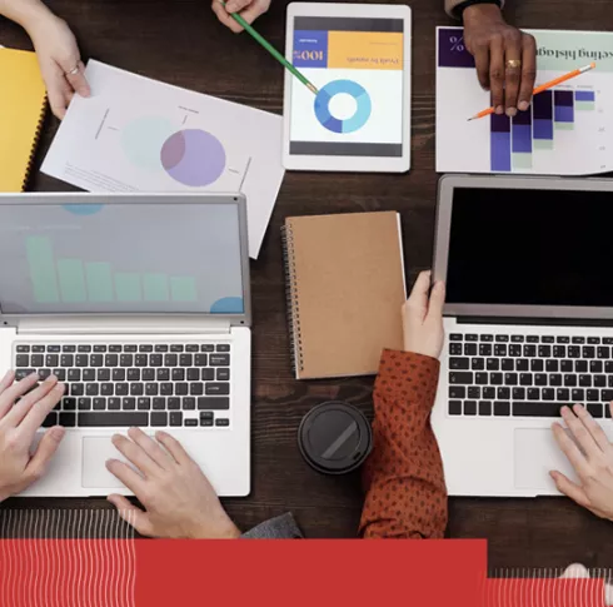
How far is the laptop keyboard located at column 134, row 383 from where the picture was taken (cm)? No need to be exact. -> 135 cm.
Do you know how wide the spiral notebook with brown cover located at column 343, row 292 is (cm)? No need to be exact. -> 15 cm.
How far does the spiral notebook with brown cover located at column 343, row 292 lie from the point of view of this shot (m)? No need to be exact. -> 1.38 m.
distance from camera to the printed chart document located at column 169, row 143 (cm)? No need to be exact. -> 141 cm.
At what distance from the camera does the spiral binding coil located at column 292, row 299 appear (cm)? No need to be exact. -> 138 cm.
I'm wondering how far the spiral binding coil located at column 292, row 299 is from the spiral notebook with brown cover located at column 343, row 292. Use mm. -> 67 mm.
